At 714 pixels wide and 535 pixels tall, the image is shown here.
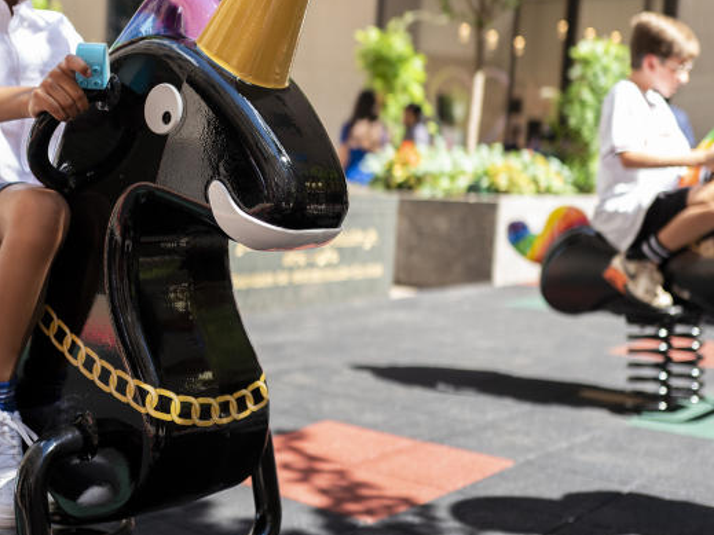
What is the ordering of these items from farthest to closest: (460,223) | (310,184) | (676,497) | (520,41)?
(520,41), (460,223), (676,497), (310,184)

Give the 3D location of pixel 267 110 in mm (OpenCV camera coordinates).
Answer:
(-171, -300, 2001)

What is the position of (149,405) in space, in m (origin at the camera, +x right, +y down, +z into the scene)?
(-0.42, 0.28, 2.14)

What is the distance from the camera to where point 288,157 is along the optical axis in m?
1.96

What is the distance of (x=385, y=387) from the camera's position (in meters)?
6.09

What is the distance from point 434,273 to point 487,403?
17.2ft

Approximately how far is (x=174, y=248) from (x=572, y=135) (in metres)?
12.8

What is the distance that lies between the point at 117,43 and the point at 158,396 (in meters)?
0.74

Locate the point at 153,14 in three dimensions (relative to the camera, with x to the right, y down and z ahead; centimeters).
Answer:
(-43, -54, 223)

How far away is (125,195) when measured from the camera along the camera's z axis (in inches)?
85.1

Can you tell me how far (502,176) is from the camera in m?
11.3

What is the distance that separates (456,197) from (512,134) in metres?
6.88

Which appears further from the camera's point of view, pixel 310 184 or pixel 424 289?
pixel 424 289

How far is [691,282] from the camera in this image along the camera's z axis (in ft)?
17.3

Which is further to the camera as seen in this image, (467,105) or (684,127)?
(467,105)

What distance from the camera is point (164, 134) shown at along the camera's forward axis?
2.09m

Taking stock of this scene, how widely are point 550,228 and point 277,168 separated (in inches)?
165

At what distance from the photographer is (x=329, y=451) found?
4.76 meters

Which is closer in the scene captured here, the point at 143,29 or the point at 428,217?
the point at 143,29

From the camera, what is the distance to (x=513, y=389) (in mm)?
6149

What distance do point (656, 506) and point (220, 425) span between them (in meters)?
2.49

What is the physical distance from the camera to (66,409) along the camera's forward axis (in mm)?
2285

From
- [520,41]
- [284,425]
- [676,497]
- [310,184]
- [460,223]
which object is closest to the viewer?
[310,184]
